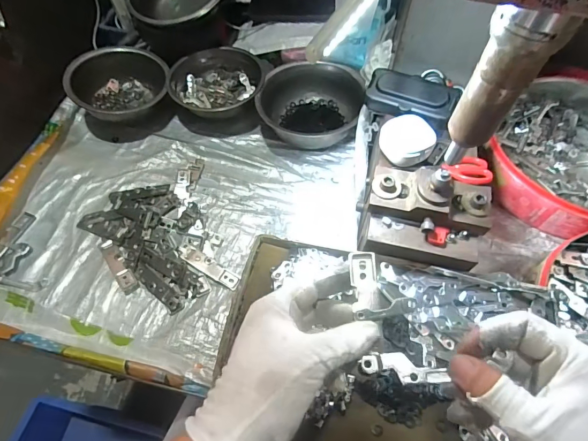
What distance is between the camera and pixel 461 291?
0.371 meters

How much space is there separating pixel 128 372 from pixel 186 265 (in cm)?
13.0

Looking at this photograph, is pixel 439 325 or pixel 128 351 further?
pixel 128 351

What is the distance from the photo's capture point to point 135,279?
454 millimetres

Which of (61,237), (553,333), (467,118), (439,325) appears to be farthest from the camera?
(61,237)

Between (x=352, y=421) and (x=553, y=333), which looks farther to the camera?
(x=352, y=421)

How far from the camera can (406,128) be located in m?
0.406

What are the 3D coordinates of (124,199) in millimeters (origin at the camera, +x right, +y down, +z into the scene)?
(-230, -29, 504)

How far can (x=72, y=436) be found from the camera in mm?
942

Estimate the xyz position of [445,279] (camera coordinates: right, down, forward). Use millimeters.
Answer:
(155, 61, 380)

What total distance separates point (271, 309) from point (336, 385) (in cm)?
6.8

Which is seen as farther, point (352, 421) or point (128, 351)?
point (128, 351)

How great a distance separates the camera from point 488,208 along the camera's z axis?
36.6 centimetres

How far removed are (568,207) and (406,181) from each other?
0.226 metres

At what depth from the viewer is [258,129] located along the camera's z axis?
58.2 centimetres

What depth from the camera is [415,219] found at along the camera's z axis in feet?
1.214

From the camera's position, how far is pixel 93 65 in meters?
0.578

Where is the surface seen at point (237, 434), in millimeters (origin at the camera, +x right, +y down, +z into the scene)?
(-32, 121, 210)

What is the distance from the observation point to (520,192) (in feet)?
1.578

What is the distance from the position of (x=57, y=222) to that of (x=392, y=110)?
0.461 meters

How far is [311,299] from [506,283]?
221 millimetres

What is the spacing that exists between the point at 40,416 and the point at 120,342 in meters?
0.671

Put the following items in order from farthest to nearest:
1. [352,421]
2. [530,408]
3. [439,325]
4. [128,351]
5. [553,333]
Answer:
[128,351] → [439,325] → [352,421] → [553,333] → [530,408]
